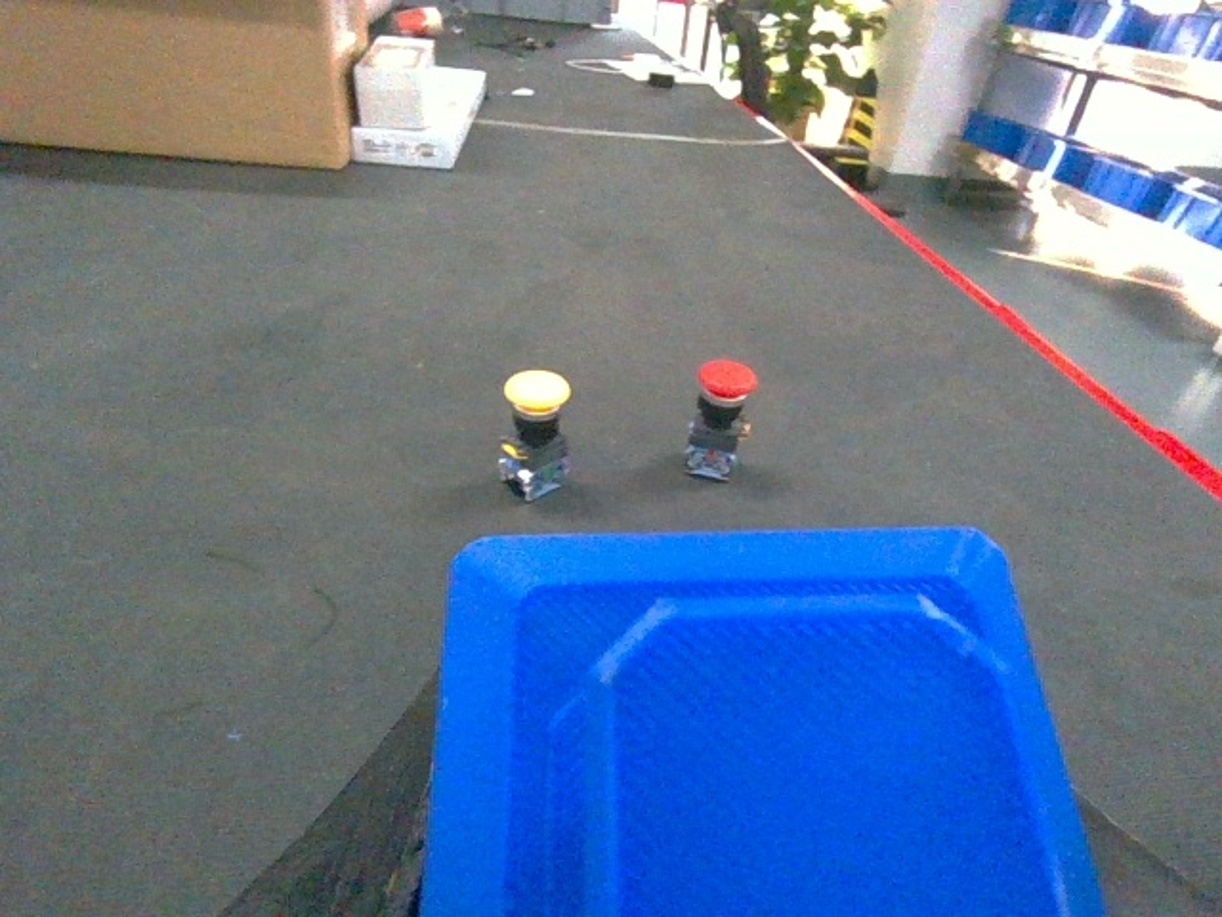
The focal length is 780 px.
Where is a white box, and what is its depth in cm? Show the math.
Location: (392, 71)
Endpoints: (356, 82), (422, 82)
Span in pixels = 422 - 356 = 66 px
Real span ≈ 8.8 cm
Depth = focal length × real span / span in pixels = 780 × 8.8 / 66 = 104.0 cm
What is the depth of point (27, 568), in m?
0.422
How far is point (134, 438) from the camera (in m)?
0.528
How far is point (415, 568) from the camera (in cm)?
45.2
